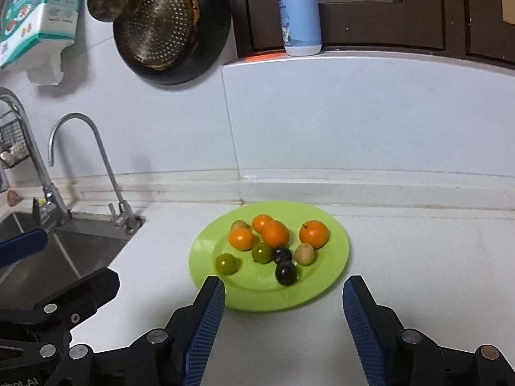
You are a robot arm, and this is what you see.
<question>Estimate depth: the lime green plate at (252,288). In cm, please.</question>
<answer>About 33.6 cm.</answer>
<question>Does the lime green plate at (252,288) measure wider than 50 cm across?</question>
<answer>No</answer>
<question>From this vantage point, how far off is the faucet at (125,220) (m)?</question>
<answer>Depth: 0.484 m.</answer>
